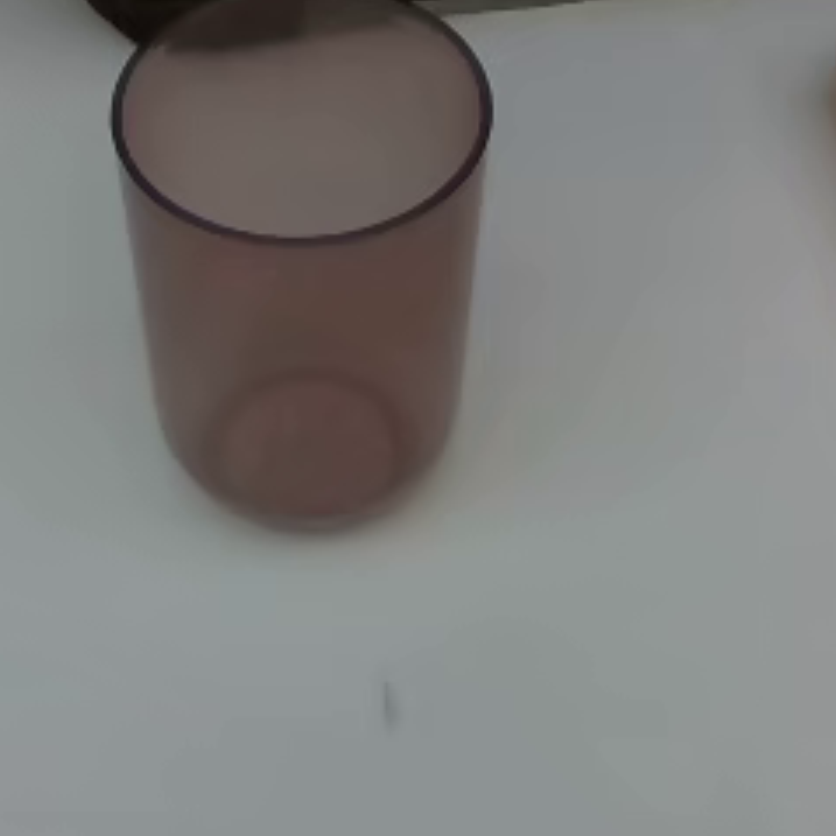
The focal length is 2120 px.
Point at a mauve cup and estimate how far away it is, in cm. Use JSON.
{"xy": [302, 127], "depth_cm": 41.0}
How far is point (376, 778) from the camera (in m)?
0.401
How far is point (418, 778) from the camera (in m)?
0.401
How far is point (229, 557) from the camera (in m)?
0.433
